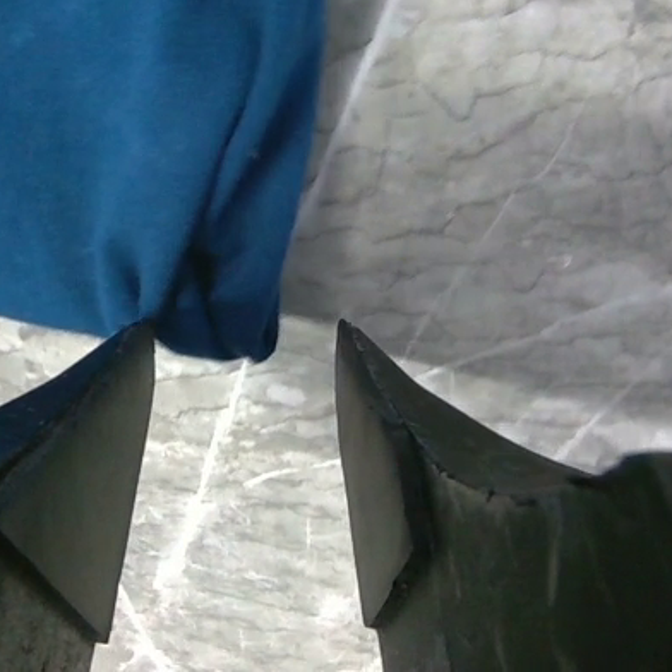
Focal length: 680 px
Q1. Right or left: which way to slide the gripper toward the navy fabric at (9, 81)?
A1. left

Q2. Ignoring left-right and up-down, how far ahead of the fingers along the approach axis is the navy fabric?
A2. 1.2 inches

